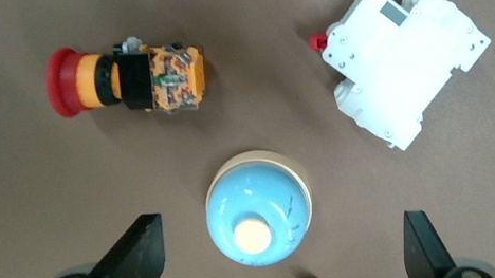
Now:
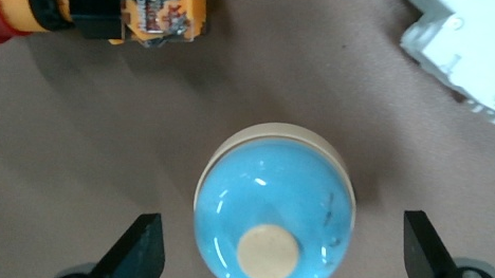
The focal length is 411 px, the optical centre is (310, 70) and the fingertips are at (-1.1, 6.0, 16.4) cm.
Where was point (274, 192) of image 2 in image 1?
[256, 197]
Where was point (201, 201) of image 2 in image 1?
[210, 205]
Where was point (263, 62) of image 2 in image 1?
[245, 112]
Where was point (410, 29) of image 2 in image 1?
[339, 85]
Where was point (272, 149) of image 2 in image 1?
[254, 169]
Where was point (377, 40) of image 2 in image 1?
[319, 93]
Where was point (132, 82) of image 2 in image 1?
[161, 132]
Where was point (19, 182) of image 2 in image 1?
[89, 198]
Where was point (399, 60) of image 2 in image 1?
[332, 106]
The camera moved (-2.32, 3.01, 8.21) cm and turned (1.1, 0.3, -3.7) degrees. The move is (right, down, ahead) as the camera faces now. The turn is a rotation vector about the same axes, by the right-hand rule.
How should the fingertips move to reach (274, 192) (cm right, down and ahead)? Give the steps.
In image 1: (256, 197)
Lens distortion: small
Without the rotation = (256, 197) rotated by (-1.1, -0.3, 3.7) degrees = (245, 202)
Shift in x = 245 − 274 = -29 px
Pixels from centre = 245 − 310 = -65 px
Depth = (focal length × move right − pixels from centre × move ahead) ÷ shift = (411 × (-2.32) − (-65) × 8.21) ÷ (-29) = (-953.52 − (-533.65)) ÷ (-29) = -419.87 ÷ (-29) = 14.5 cm
Right of the camera = (x − centre x) × depth ÷ focal length = (274 − 310) × 14.5 ÷ 411 = -1.3 cm
Down from the camera = (y − centre y) × depth ÷ focal length = (192 − 70) × 14.5 ÷ 411 = 4.3 cm
Offset = (right, down, depth) − fingertips = (-1.3, 4.3, 14.5) − (-1.1, 6.0, 16.4) = (-0.2, -1.7, -1.9) cm
Between the fingers? no
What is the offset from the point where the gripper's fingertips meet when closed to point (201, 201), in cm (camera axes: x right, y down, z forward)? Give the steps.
In image 1: (210, 205)
Lens distortion: small
Without the rotation = (210, 205) rotated by (-1.1, -0.3, 3.7) degrees = (198, 207)
Shift in y = 207 − 201 = 6 px, too small to triangulate
Depth by eye ≈ 14.4 cm
Right of the camera = (x − centre x) × depth ÷ focal length = (201 − 310) × 14.4 ÷ 411 = -3.8 cm
Down from the camera = (y − centre y) × depth ÷ focal length = (201 − 70) × 14.4 ÷ 411 = 4.6 cm
Offset = (right, down, depth) − fingertips = (-3.8, 4.6, 14.4) − (-1.1, 6.0, 16.4) = (-2.7, -1.4, -2.0) cm
Between the fingers? maybe
